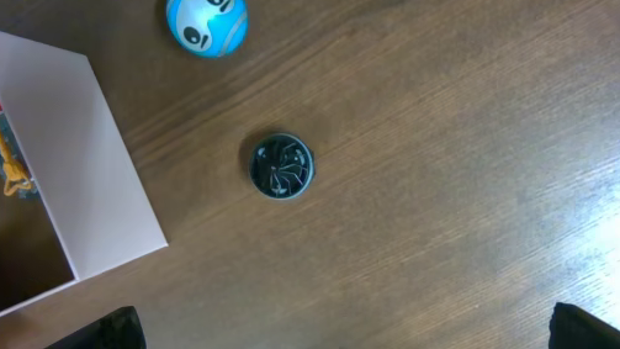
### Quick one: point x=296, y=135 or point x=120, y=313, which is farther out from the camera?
point x=296, y=135

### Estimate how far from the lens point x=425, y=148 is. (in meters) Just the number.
0.315

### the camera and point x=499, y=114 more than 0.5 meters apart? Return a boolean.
false

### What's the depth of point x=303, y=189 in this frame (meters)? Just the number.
0.319

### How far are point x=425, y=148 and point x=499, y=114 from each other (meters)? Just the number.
0.062

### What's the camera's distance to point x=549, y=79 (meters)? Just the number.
0.290

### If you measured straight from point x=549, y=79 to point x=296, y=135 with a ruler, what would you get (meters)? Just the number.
0.201

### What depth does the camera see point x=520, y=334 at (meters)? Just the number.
0.309

